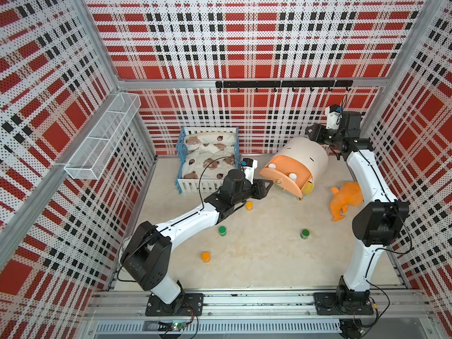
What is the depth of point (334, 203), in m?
0.975
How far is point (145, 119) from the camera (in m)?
1.106
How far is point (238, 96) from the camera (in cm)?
99.2
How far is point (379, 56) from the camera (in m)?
0.846
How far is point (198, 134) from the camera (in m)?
1.069
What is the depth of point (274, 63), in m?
0.871
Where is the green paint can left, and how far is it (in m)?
(222, 230), 0.901 m
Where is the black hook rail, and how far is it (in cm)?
(274, 84), 89.8 cm
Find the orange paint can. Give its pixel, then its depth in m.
(205, 256), 0.834 m
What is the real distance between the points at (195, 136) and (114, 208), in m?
0.500
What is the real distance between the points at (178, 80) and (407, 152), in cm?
101.2
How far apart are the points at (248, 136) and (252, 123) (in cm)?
9.7
